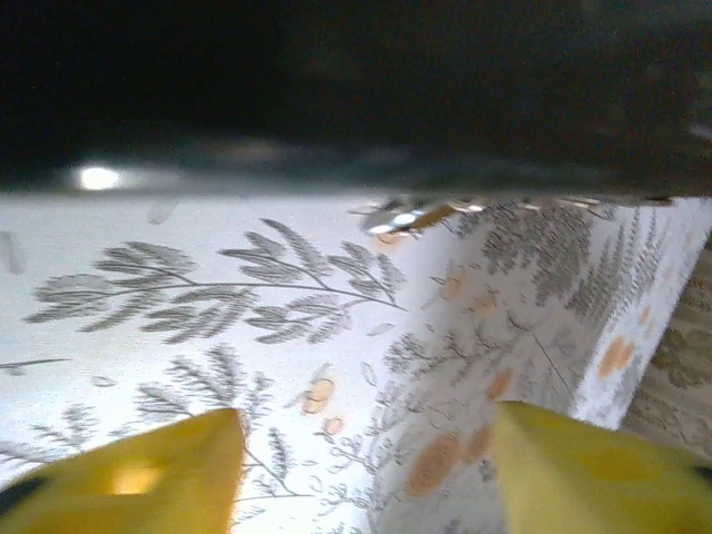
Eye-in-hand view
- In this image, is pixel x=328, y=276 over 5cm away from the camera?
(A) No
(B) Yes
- B
